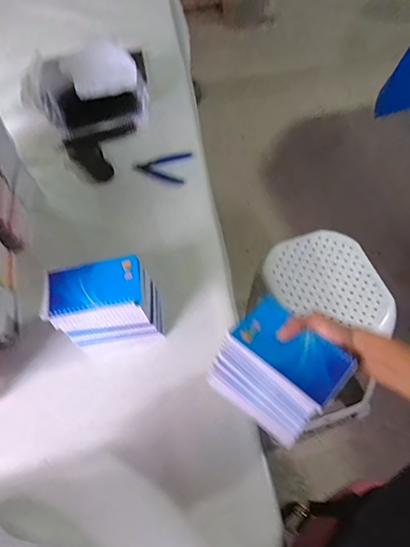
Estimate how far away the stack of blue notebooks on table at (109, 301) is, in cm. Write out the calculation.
Edge pixels: (42, 301), (159, 301)
Real size across the line of sight ≈ 17.8 cm
Size in the image = 159 - 42 = 117 px
Focal length ≈ 400 px
Distance from the camera = focal length · real size / size in the image = 400 · 17.8 / 117 = 60.9 cm
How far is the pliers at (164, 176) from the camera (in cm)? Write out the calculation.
Edge pixels: (133, 168), (192, 154)
Real size across the line of sight ≈ 12.3 cm
Size in the image = √((192 - 133)² + (168 - 154)²) = 61 px
Distance from the camera = focal length · real size / size in the image = 400 · 12.3 / 61 = 80.7 cm
